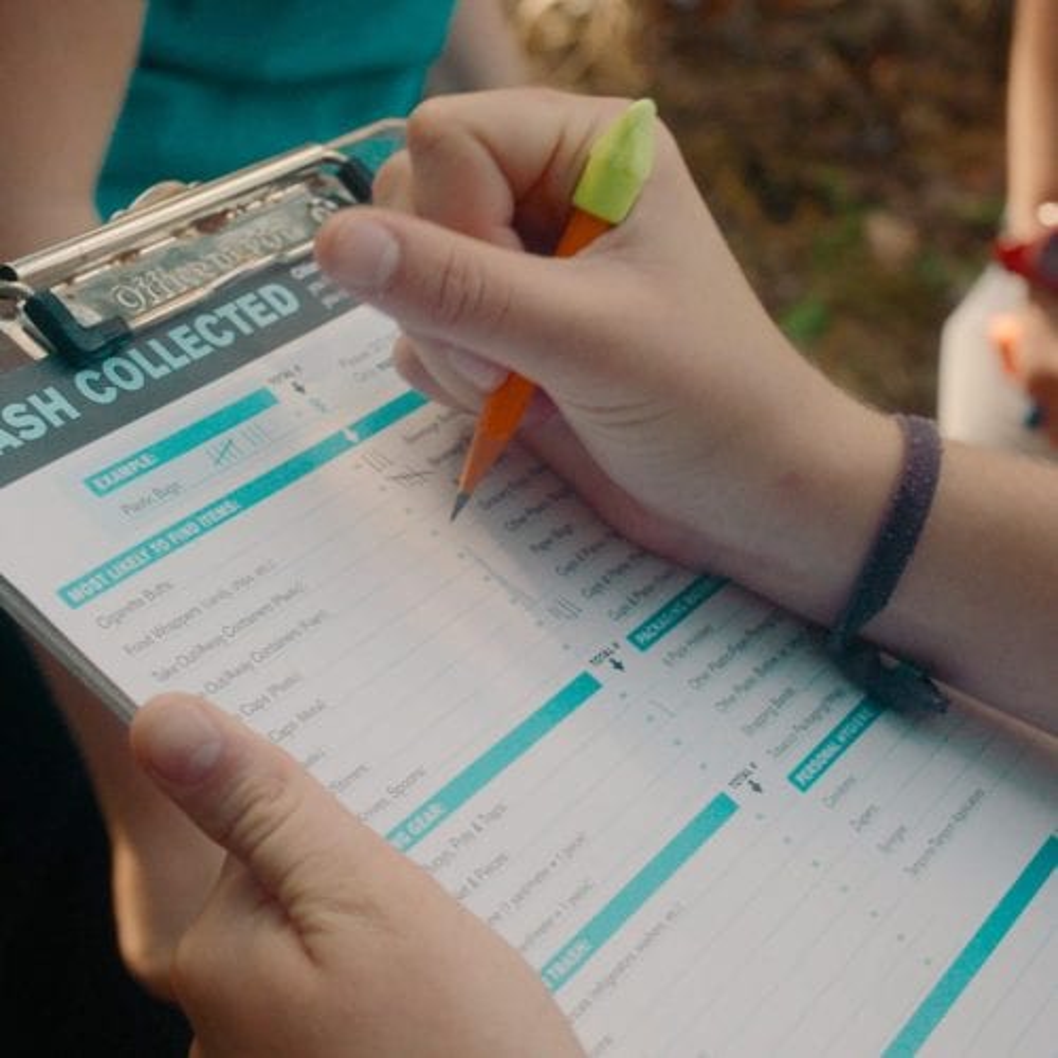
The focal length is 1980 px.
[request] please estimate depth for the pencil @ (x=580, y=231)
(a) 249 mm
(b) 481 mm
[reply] b
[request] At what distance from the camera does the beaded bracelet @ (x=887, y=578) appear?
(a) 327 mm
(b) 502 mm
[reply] b
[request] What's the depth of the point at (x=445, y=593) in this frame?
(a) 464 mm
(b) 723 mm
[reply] a
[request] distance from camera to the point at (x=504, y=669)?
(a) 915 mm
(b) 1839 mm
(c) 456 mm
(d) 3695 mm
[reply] c
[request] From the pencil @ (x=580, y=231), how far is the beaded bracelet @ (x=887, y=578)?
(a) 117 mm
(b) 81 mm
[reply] a
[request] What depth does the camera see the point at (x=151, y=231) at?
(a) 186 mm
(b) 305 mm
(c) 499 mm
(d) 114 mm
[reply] c
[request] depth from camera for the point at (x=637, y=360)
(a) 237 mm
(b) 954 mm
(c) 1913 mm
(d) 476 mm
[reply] d
